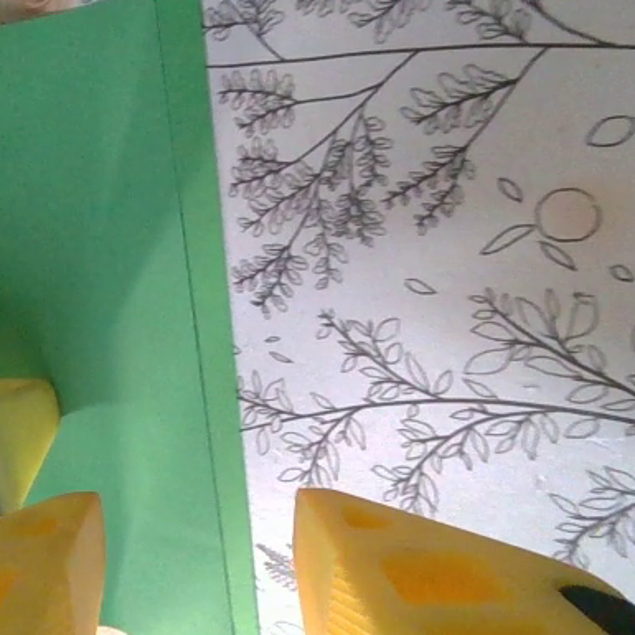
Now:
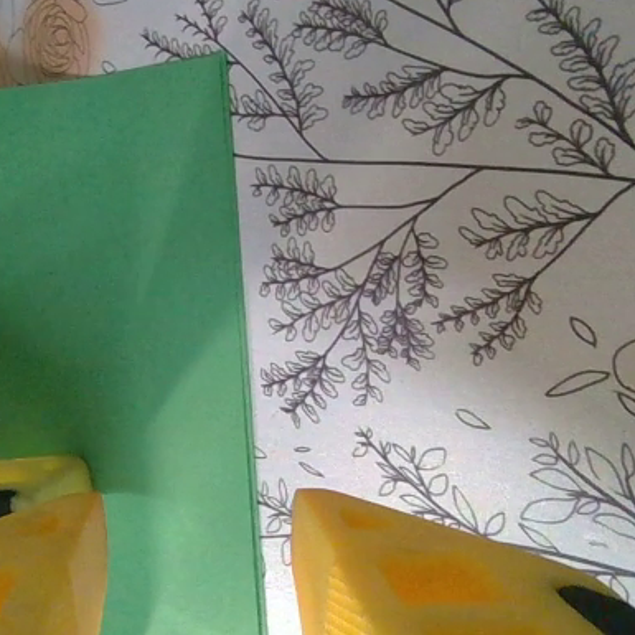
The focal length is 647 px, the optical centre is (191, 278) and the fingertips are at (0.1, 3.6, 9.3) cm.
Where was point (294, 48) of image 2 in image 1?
out of view
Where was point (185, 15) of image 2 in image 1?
out of view
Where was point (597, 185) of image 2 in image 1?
[516, 53]
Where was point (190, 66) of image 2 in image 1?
out of view
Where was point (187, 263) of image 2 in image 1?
[163, 174]
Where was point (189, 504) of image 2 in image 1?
[161, 410]
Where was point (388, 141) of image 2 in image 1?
[337, 35]
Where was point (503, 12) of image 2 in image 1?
out of view
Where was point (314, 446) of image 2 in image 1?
[283, 334]
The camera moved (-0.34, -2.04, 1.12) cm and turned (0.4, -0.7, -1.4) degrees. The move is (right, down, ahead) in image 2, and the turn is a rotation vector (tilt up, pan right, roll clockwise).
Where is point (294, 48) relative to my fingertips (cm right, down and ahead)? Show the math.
In image 1: out of view, so can't triangulate
Depth by eye ≈ 11.6 cm
Right of the camera = (x − centre x) × depth ÷ focal length = (294 − 191) × 11.6 ÷ 647 = 1.8 cm
Down from the camera = (y − centre y) × depth ÷ focal length = (48 − 278) × 11.6 ÷ 647 = -4.1 cm
From the fingertips = (right, down, depth) − fingertips = (1.8, -4.1, 11.6) − (0.1, 3.6, 9.3) = (1.7, -7.7, 2.3) cm
Between the fingers? no
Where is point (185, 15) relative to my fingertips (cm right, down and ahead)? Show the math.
In image 1: out of view, so can't triangulate
Depth by eye ≈ 13.0 cm
Right of the camera = (x − centre x) × depth ÷ focal length = (185 − 191) × 13.0 ÷ 647 = -0.1 cm
Down from the camera = (y − centre y) × depth ÷ focal length = (15 − 278) × 13.0 ÷ 647 = -5.3 cm
From the fingertips = (right, down, depth) − fingertips = (-0.1, -5.3, 13.0) − (0.1, 3.6, 9.3) = (-0.2, -8.9, 3.7) cm
Between the fingers? no
